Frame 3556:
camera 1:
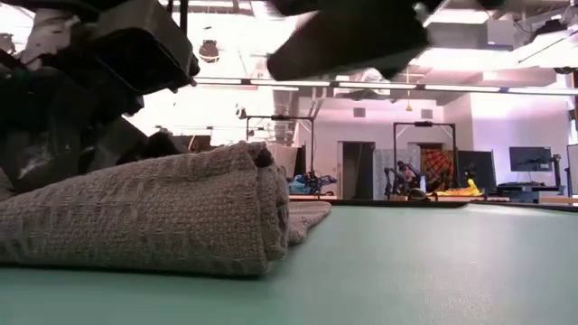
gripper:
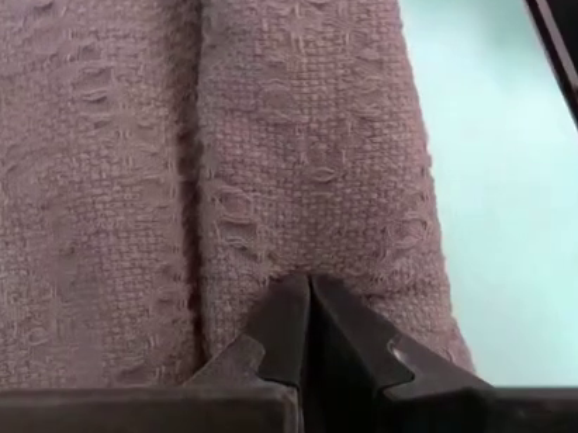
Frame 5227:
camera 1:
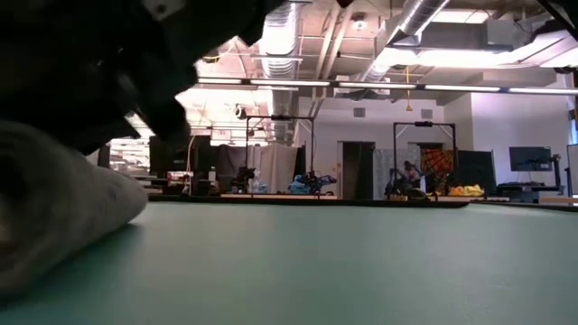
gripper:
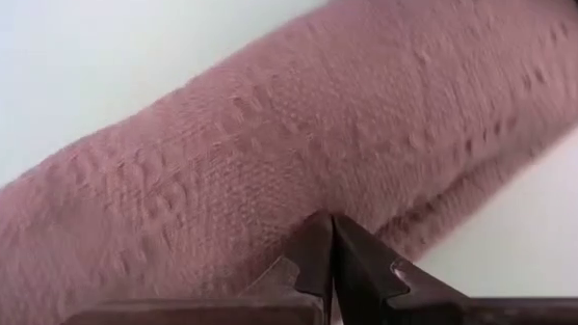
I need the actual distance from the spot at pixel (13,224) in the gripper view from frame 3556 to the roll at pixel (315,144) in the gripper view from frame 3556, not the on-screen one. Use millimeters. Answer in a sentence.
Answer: From the spot at pixel (13,224) in the gripper view from frame 3556 to the roll at pixel (315,144) in the gripper view from frame 3556 it is 69mm.
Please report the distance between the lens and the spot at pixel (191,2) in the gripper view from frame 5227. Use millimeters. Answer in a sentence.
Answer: In camera coordinates, the spot at pixel (191,2) in the gripper view from frame 5227 has a depth of 164mm.
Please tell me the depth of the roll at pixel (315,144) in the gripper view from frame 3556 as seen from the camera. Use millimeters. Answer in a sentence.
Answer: From the lens, the roll at pixel (315,144) in the gripper view from frame 3556 is about 104mm away.
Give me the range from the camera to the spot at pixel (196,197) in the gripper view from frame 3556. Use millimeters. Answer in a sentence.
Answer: The z-distance from the camera to the spot at pixel (196,197) in the gripper view from frame 3556 is 110mm.
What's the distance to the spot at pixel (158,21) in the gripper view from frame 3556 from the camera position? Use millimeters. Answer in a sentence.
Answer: The depth of the spot at pixel (158,21) in the gripper view from frame 3556 is 114mm.
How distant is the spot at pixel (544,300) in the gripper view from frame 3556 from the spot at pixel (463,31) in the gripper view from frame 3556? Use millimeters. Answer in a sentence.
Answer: From the spot at pixel (463,31) in the gripper view from frame 3556 to the spot at pixel (544,300) in the gripper view from frame 3556 it is 99mm.
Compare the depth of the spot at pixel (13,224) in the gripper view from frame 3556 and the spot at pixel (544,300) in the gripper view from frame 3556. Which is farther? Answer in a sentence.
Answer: Depth comparison of the spot at pixel (13,224) in the gripper view from frame 3556 and the spot at pixel (544,300) in the gripper view from frame 3556: the farther is the spot at pixel (544,300) in the gripper view from frame 3556.
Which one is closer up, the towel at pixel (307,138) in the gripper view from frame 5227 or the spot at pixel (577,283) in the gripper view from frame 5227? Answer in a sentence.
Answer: When the towel at pixel (307,138) in the gripper view from frame 5227 and the spot at pixel (577,283) in the gripper view from frame 5227 are compared by distance to the camera, the closer is the towel at pixel (307,138) in the gripper view from frame 5227.
